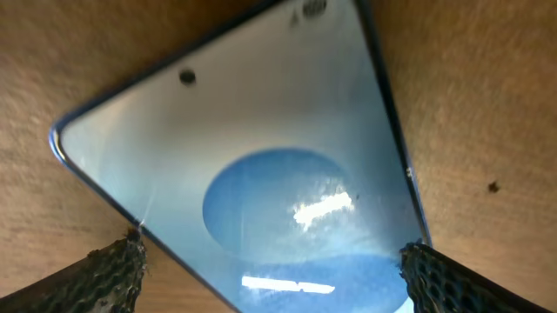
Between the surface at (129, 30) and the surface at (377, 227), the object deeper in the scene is the surface at (377, 227).
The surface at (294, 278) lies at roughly 4.3 in from the camera.
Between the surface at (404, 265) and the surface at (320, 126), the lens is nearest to the surface at (320, 126).
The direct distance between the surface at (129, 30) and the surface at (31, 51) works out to 0.9 in.
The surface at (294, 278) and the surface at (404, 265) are 1.7 in apart.
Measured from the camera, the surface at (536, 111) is 3.2 in away.
